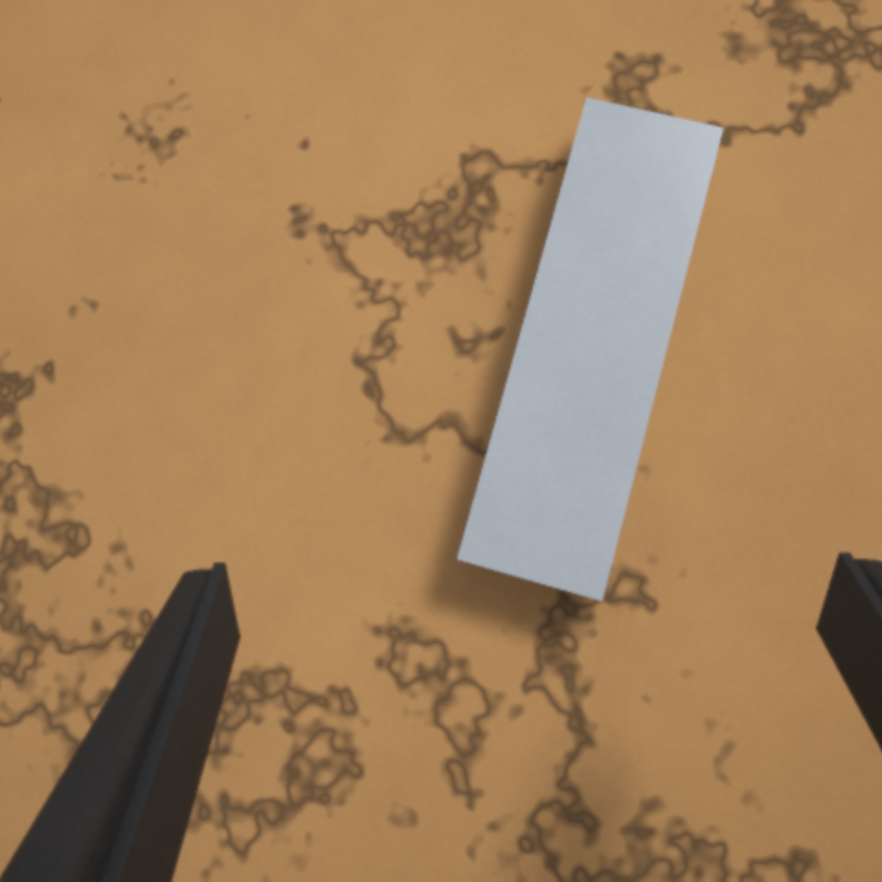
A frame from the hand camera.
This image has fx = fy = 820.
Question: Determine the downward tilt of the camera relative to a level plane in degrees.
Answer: 80

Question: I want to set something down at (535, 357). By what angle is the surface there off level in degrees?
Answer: 0

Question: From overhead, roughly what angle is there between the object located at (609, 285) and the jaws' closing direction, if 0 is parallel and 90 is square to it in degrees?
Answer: 73

